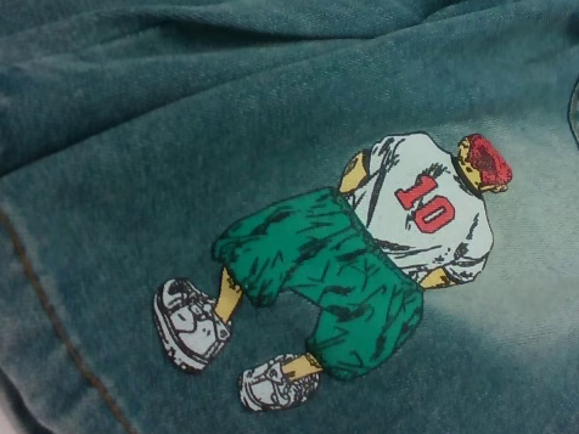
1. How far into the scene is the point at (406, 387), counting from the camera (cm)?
The depth is 21.9 cm.
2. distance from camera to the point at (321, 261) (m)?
The point at (321, 261) sits about 0.223 m away.
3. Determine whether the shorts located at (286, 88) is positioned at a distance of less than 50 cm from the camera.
Yes
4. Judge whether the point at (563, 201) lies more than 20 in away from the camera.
No
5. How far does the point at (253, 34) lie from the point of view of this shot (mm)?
Maybe 245 mm.
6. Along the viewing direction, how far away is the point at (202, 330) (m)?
I'd say 0.195 m.
